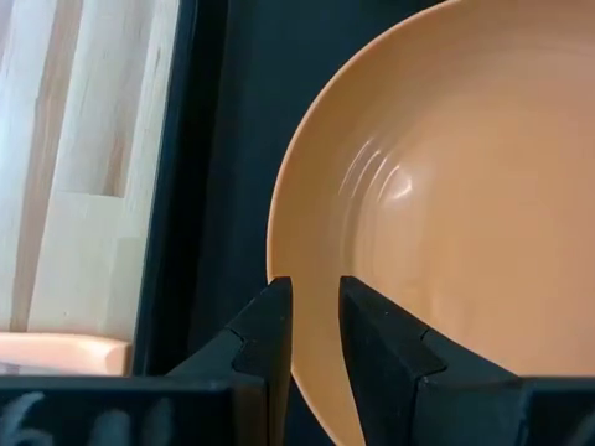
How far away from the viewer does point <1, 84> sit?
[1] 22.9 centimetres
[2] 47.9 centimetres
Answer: 1
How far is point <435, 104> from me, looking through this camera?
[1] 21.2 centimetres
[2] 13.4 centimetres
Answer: 1
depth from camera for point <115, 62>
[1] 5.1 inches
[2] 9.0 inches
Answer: 2
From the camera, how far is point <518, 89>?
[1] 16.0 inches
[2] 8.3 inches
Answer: 2
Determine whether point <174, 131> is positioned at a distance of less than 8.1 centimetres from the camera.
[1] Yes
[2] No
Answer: 2
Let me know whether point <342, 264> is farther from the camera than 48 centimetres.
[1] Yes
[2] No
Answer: 2
